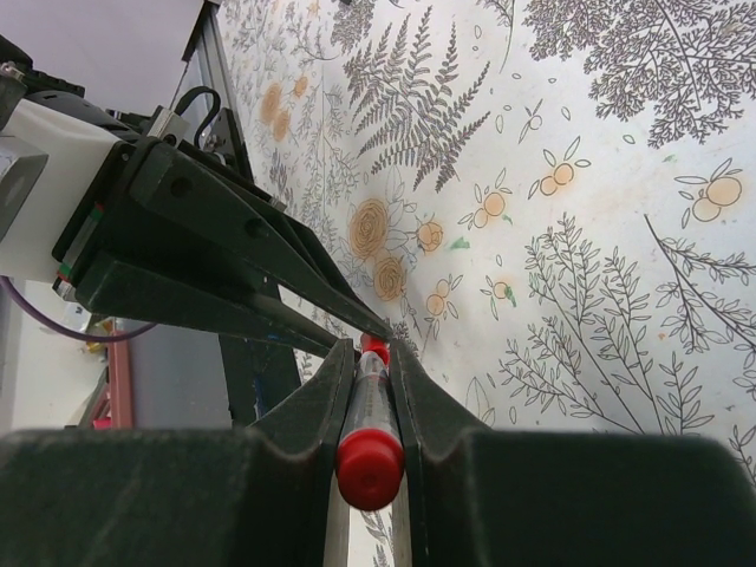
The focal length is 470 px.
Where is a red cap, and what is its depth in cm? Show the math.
Position in the image: (369, 457)
Endpoints: (370, 429), (370, 510)
Span in pixels = 510 - 429 = 81 px
Real span ~ 1.2 cm
Distance = focal length * real span / span in pixels = 470 * 1.2 / 81 = 7.0 cm
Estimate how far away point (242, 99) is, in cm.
49.5
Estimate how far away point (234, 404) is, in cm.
42.5
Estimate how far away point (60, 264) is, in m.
0.169
